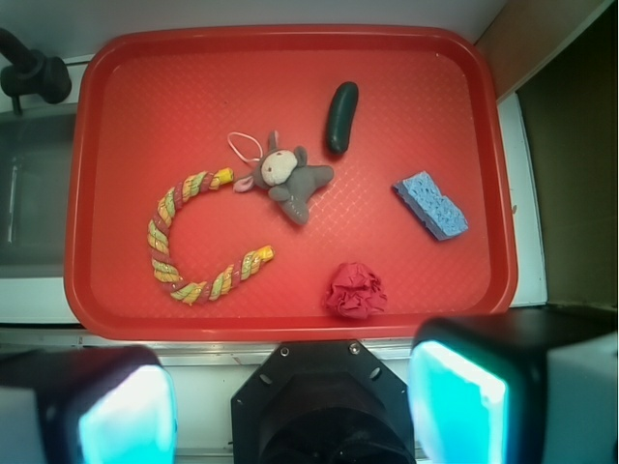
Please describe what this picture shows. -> The picture shows a red tray viewed from above, holding a grey plush animal, a dark green cucumber-like object, a blue sponge, a crumpled red ball and a curved, multicoloured twisted rope, with parts of a gripper visible at the bottom edge.
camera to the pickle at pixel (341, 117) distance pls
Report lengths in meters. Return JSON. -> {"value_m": 0.295}
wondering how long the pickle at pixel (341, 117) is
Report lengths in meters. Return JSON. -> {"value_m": 0.072}
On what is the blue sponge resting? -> The blue sponge is resting on the red tray.
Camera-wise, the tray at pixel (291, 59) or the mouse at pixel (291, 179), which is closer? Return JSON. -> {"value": "mouse"}
